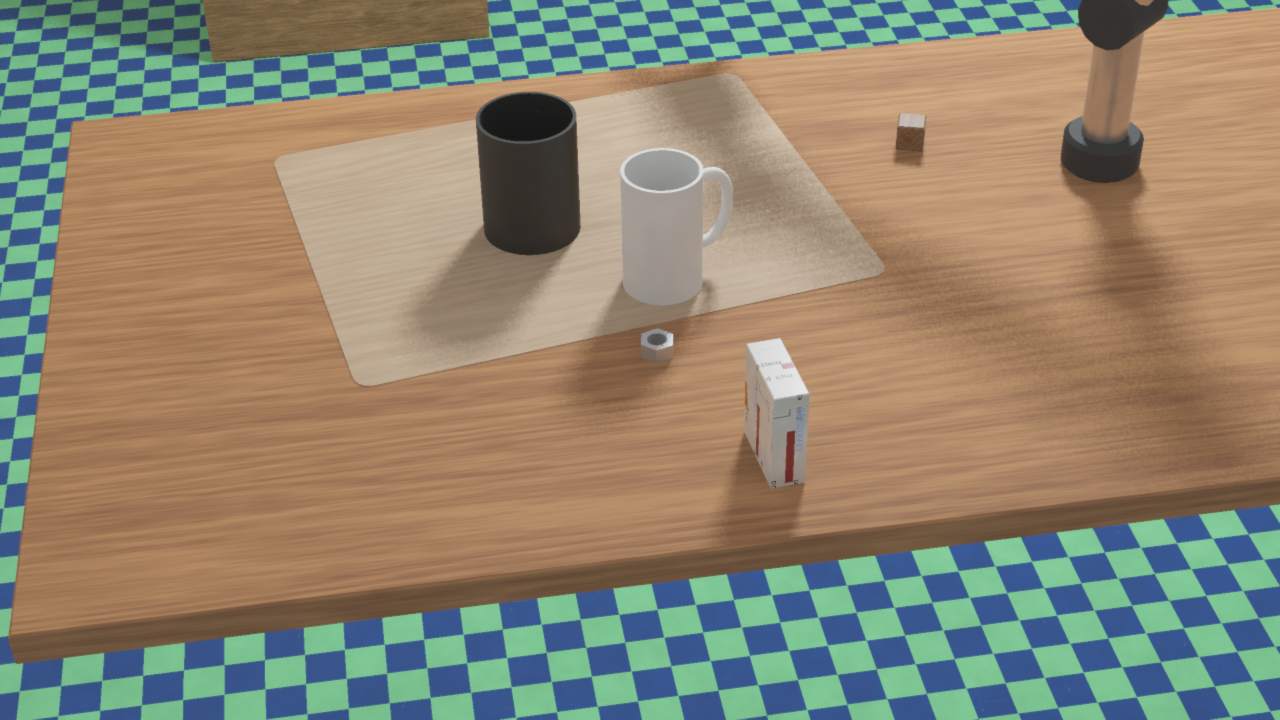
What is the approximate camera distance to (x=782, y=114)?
189.4 centimetres

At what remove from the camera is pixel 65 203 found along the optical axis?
1787 millimetres

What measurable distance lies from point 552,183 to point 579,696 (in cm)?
106.0

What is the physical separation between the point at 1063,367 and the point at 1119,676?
1110 mm

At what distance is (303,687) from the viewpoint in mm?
2572

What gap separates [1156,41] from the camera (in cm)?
199.7

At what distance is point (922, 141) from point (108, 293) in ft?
2.46

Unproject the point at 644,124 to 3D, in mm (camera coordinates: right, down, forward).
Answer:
(4, -226, 1881)

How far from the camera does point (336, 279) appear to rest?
168.6cm

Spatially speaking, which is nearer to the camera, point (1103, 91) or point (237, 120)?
point (1103, 91)

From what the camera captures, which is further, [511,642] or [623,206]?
[511,642]

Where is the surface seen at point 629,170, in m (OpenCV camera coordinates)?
(-0.009, -0.157, 1.626)

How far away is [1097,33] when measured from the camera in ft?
5.62

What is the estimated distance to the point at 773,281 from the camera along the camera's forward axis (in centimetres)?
167.5

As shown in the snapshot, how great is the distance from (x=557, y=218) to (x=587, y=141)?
0.18 metres

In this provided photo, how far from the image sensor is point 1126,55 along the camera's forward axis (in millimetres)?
1723

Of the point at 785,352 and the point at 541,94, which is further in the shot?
the point at 541,94
